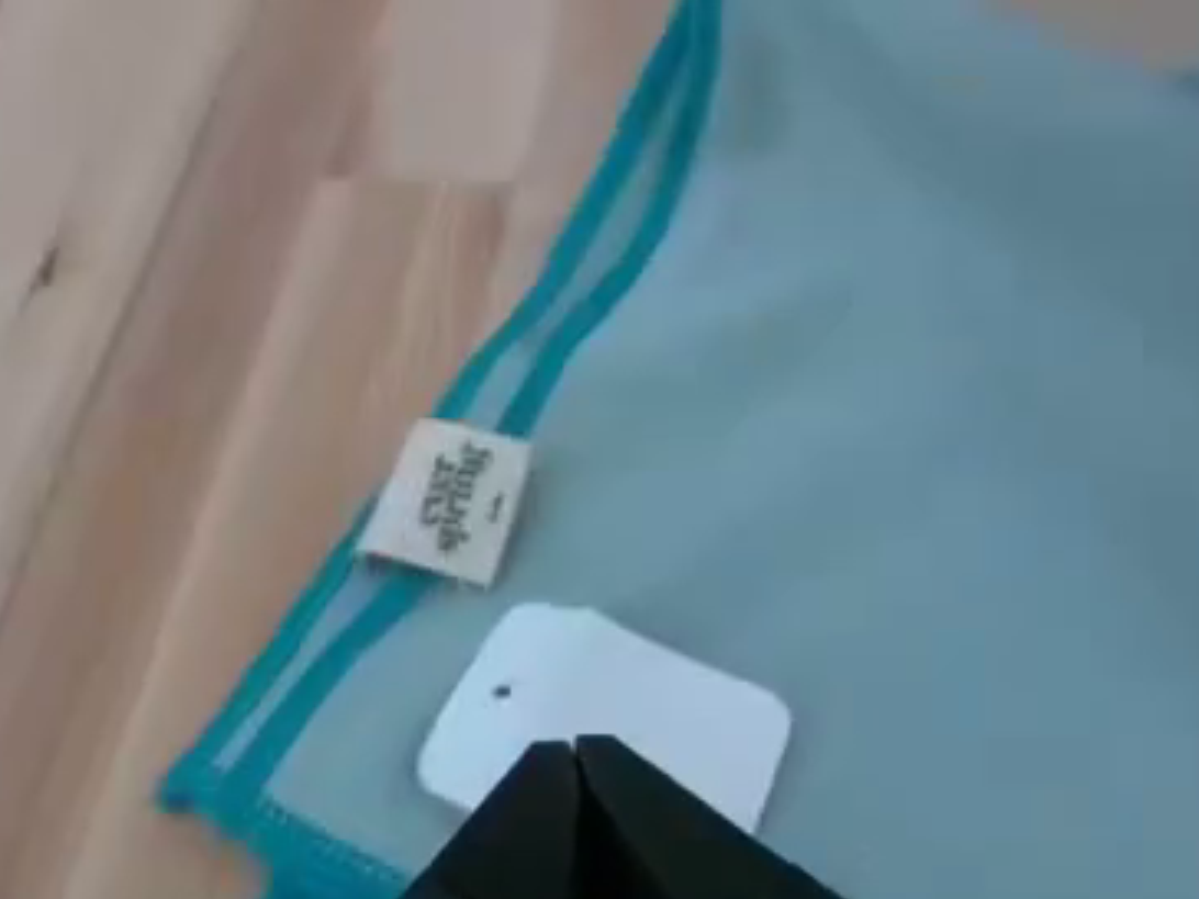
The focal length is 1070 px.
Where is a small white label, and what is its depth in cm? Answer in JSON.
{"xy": [446, 505], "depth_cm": 18.7}
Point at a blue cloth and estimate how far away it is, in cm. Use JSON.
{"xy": [1019, 426], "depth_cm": 17.9}
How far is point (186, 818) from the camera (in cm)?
17.5
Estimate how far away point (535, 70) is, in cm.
23.8
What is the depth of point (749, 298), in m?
0.20
